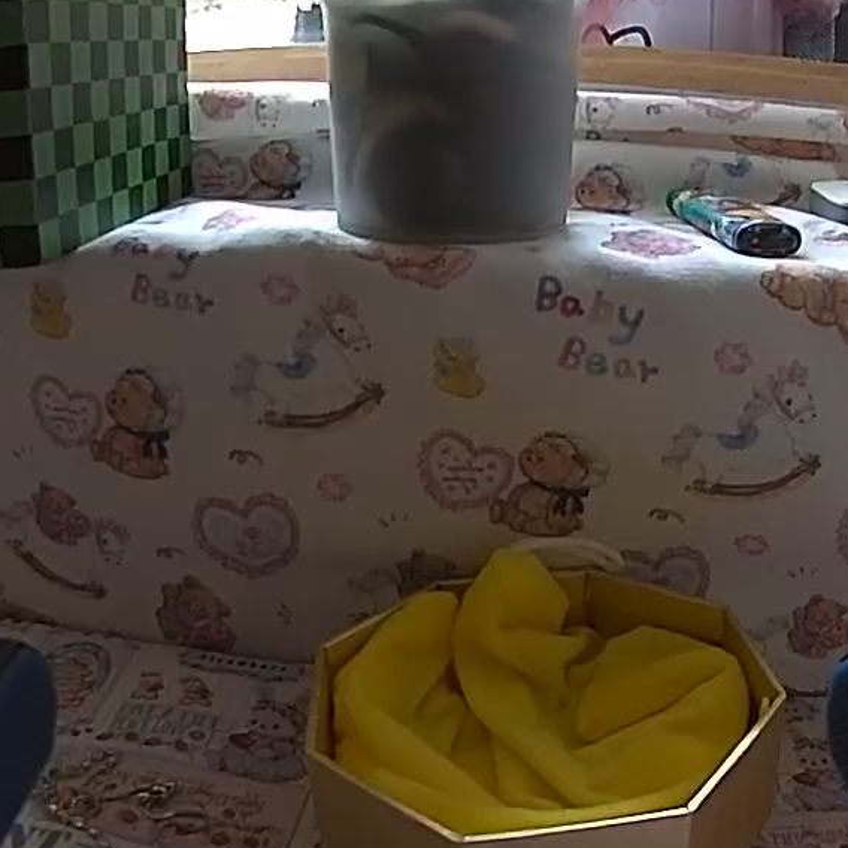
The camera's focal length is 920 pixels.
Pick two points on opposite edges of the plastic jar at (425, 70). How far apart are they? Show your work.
Actual size ≈ 7.5 cm
Edge pixels: (329, 70), (575, 70)
Size in the image = 575 - 329 = 246 px
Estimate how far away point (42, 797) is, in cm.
22.4
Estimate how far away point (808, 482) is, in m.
0.26
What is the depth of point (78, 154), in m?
0.26
